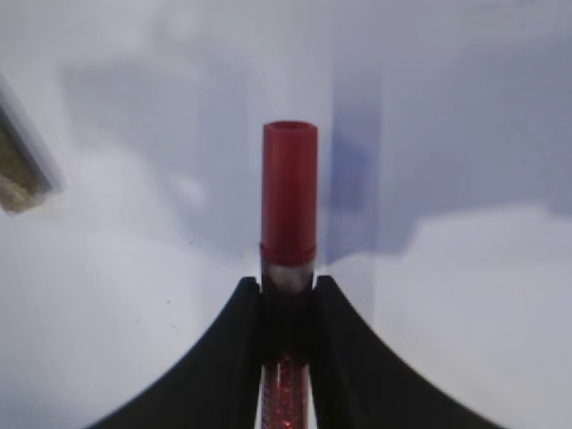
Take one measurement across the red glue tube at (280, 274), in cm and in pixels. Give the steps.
True span ~ 1.2 cm
Edges: (262, 274), (313, 275)
Apparent span = sqrt((313 - 262)**2 + (275 - 274)**2) = 51 px
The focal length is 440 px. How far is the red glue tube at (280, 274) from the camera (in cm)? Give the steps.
Depth = focal length * true span / apparent span = 440 * 1.2 / 51 = 10.4 cm
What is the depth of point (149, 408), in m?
0.064
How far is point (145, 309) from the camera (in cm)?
17.1
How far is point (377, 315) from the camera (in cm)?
14.8
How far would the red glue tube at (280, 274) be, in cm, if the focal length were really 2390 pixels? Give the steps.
Depth = focal length * true span / apparent span = 2390 * 1.2 / 51 = 56.2 cm
